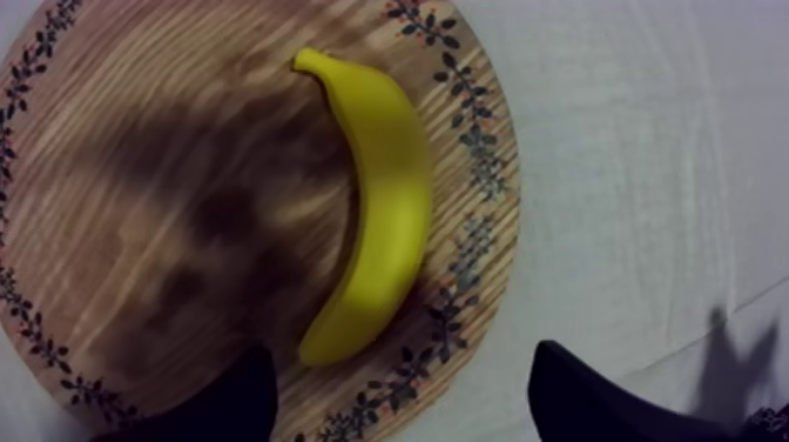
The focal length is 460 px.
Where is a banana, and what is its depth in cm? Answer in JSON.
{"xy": [373, 111], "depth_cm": 21.0}
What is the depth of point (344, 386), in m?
0.234
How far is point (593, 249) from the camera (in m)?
0.257
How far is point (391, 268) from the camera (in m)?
0.219
